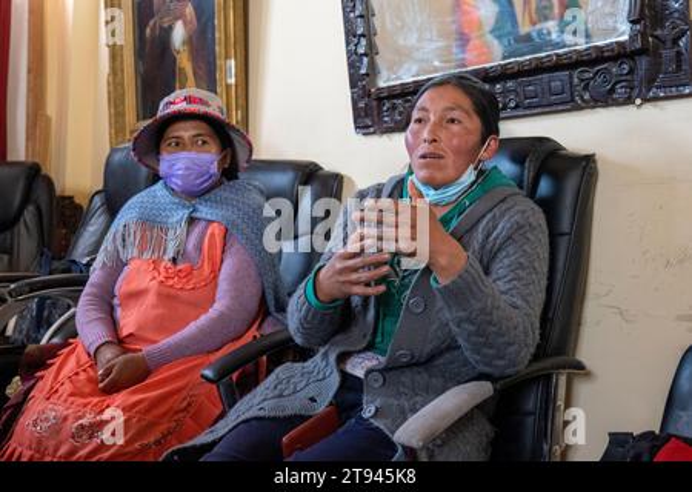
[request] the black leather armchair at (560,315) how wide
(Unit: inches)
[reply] 28.7 in
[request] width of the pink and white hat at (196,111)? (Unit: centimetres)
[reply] 29.5 cm
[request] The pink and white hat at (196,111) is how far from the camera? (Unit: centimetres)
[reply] 289.8 cm
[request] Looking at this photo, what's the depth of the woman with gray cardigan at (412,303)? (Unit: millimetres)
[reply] 2334 mm
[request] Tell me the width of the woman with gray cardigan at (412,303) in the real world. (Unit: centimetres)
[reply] 50.1 cm
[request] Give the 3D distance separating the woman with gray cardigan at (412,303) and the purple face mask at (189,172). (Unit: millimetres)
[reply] 863 mm
